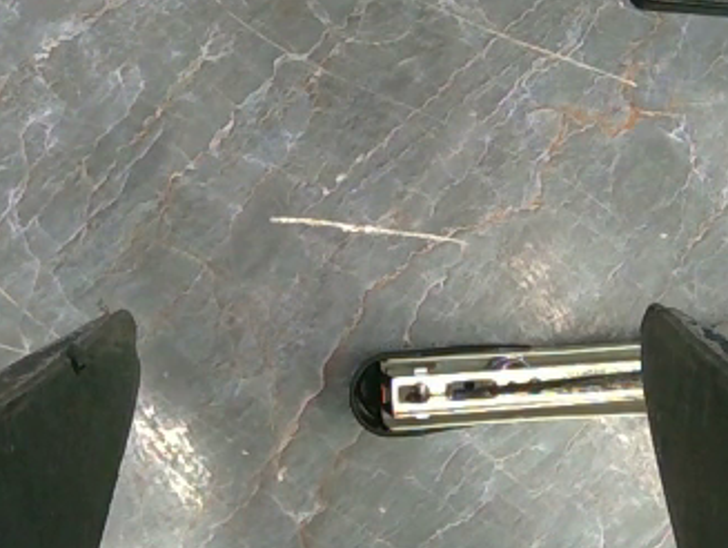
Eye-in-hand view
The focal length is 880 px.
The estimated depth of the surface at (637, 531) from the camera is 31.8 cm.
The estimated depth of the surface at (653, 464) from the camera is 31.9 cm.
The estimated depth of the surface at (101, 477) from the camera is 13.5 cm.
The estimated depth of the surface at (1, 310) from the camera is 29.1 cm.
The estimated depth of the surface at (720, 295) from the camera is 32.3 cm.
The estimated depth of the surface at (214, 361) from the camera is 29.9 cm.
